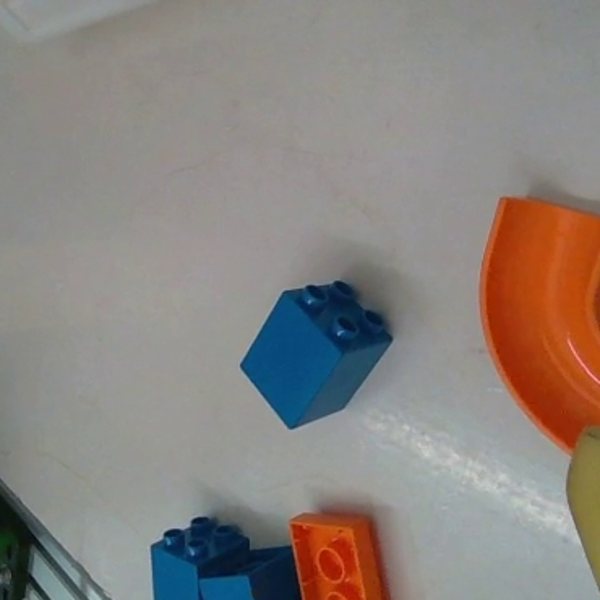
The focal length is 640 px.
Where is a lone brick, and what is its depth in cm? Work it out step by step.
Pixel: (315, 354)
Opposite edges: (266, 400), (359, 301)
Span in the image = sqrt((359 - 266)^2 + (400 - 301)^2) = 136 px
True span ≈ 5.0 cm
Distance from the camera = focal length * true span / span in the image = 640 * 5.0 / 136 = 23.5 cm
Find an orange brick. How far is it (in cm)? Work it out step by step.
Pixel: (339, 570)
Opposite edges: (298, 573), (380, 559)
Span in the image = sqrt((380 - 298)^2 + (573 - 559)^2) = 83 px
True span ≈ 3.3 cm
Distance from the camera = focal length * true span / span in the image = 640 * 3.3 / 83 = 25.4 cm
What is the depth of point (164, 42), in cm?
31.7
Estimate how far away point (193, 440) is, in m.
0.309
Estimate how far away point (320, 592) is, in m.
0.245
